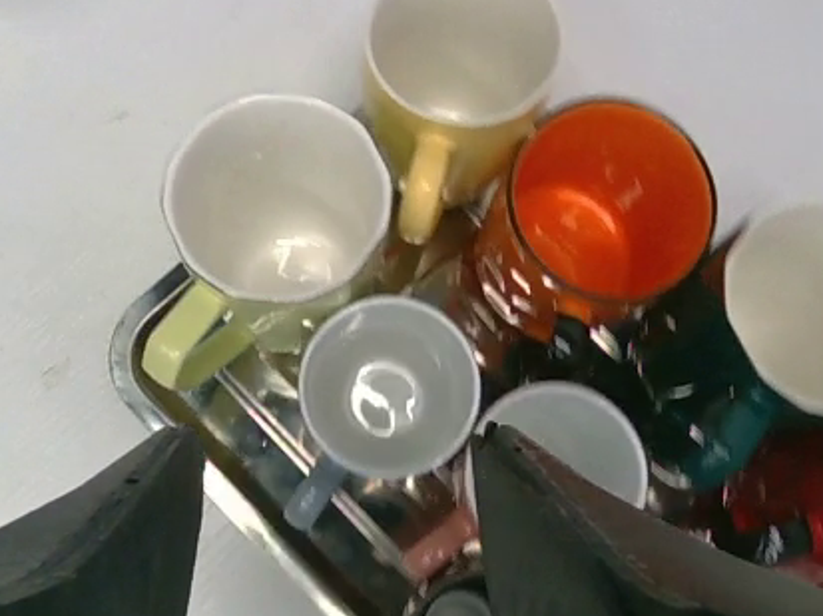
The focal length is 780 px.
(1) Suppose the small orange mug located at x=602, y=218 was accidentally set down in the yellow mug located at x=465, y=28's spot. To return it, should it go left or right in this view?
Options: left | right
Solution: right
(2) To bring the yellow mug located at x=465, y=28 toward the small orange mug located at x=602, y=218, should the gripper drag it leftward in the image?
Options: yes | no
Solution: no
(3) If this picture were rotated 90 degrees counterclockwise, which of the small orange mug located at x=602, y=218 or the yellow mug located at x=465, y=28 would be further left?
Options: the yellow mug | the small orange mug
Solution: the yellow mug
